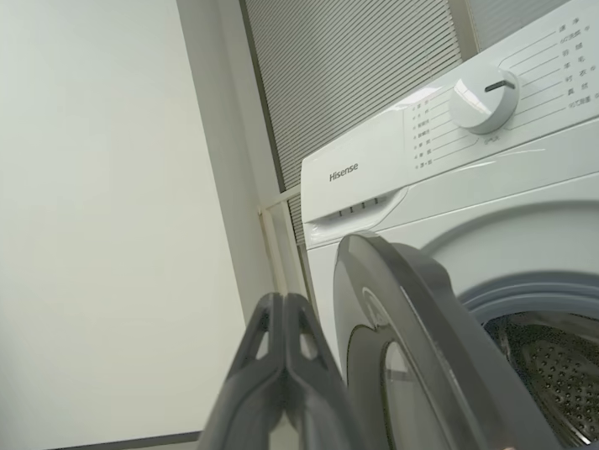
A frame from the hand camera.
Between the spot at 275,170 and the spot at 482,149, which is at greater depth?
The spot at 275,170.
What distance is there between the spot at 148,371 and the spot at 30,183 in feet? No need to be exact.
3 feet.
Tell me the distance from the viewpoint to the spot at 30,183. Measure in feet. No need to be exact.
6 feet.
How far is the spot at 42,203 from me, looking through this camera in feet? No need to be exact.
6 feet.
